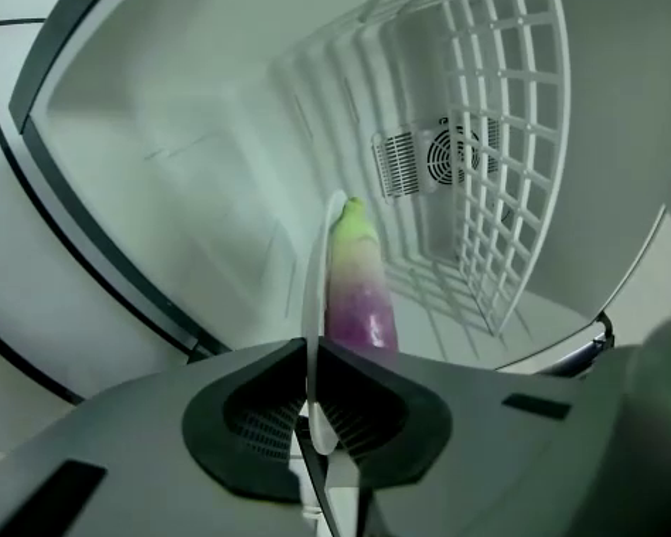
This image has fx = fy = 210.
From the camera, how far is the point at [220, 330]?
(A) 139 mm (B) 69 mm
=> A
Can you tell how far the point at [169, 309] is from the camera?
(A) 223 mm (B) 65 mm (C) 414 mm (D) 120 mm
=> D
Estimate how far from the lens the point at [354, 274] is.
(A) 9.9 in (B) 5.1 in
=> B
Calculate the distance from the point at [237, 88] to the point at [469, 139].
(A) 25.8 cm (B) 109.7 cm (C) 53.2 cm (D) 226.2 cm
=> A
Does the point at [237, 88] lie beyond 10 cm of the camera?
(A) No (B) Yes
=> B
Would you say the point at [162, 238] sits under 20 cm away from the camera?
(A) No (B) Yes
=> B
